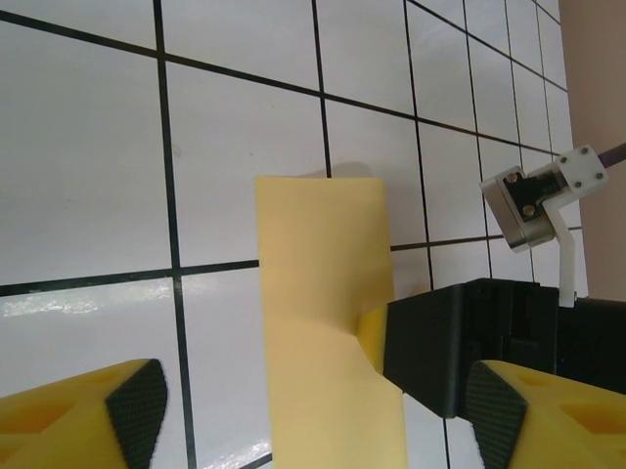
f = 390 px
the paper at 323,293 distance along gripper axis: 0.122 m
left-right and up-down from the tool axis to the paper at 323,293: 0.005 m right / 0.060 m down
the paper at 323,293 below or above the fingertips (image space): above
